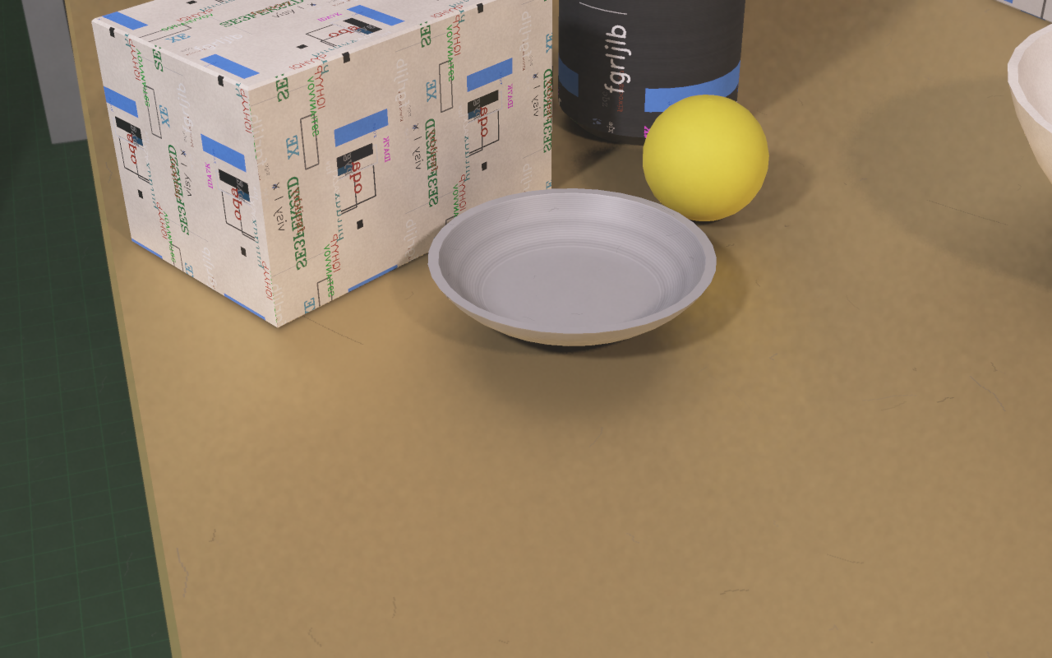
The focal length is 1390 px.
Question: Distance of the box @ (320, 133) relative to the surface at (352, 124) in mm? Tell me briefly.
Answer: roughly 12 mm

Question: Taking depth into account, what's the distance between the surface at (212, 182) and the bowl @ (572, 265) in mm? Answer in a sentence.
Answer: The distance is about 108 mm.

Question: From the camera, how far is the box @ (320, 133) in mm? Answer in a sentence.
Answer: I'd estimate 379 mm.

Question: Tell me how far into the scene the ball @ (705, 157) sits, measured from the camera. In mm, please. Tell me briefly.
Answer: Roughly 422 mm.

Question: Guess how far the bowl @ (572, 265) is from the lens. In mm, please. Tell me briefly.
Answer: About 417 mm from the camera.

